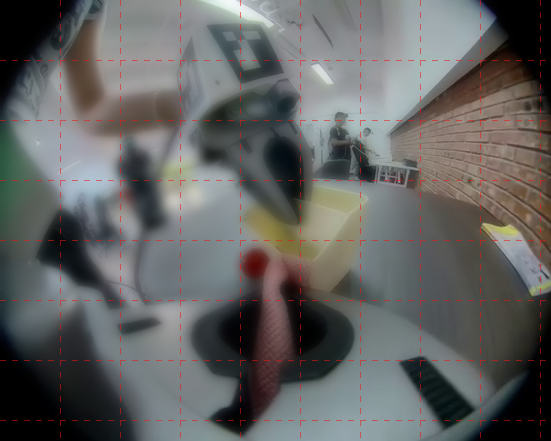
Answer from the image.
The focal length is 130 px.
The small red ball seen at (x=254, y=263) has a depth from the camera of 4.6 inches.
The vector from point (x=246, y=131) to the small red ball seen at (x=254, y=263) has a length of 4.5 inches.
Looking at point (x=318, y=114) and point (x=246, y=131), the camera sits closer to point (x=246, y=131).
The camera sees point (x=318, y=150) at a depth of 177.0 inches.
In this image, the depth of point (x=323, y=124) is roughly 157.0 inches.
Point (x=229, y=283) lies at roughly 6.8 inches from the camera.
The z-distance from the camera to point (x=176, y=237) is 12.4 inches.
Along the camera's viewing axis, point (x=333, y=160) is 43.0 inches out.
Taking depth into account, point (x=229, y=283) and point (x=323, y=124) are 215.3 inches apart.
